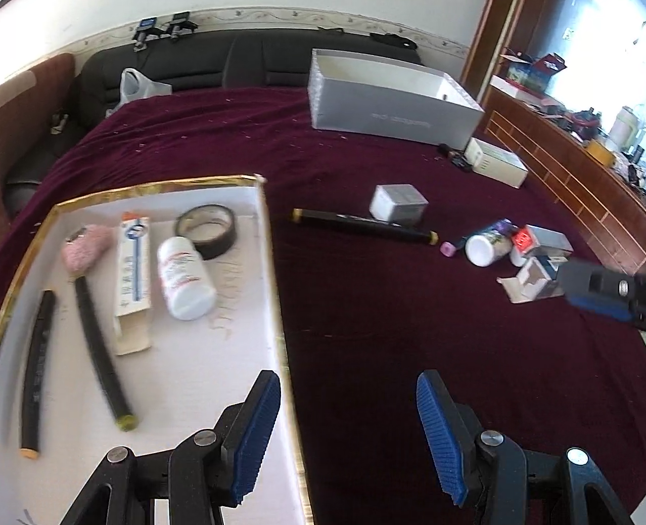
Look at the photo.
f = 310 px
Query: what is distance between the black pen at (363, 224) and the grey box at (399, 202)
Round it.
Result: ~2 in
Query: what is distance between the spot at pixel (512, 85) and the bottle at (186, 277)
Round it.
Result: ~58 in
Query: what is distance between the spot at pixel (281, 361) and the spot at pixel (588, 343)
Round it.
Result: ~13 in
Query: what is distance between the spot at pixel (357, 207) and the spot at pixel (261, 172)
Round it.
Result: ~5 in
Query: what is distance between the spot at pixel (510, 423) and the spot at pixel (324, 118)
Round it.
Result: ~19 in
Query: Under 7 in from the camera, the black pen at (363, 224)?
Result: no
